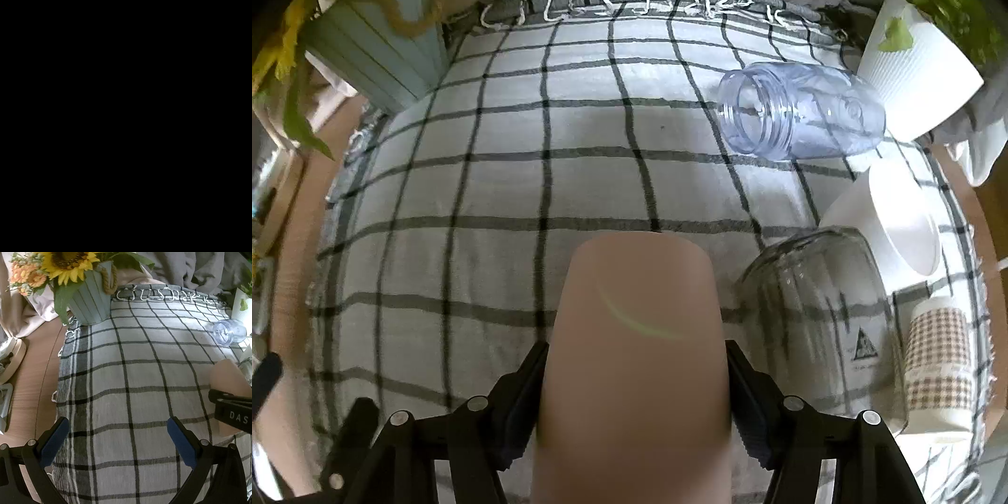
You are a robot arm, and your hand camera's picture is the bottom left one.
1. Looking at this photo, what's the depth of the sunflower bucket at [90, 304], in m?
Approx. 0.225 m.
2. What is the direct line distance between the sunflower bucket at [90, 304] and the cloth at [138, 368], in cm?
Approx. 18.4 cm.
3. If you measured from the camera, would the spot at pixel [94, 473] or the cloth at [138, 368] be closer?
The spot at pixel [94, 473].
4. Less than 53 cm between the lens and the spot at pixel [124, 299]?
Yes.
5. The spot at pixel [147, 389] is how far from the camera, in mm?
Approx. 181 mm.
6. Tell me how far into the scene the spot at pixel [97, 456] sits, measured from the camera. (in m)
Approx. 0.135 m.
